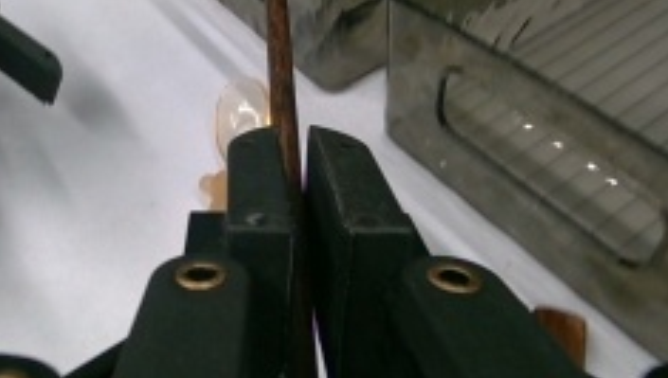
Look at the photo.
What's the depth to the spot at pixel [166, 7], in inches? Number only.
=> 13.9
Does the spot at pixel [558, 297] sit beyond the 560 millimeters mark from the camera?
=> No.
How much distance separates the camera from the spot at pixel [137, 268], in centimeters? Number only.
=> 24.2
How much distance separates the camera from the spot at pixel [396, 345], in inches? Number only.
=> 3.0
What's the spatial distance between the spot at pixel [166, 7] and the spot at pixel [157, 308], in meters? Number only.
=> 0.325
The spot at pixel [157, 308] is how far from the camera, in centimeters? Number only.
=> 6.3
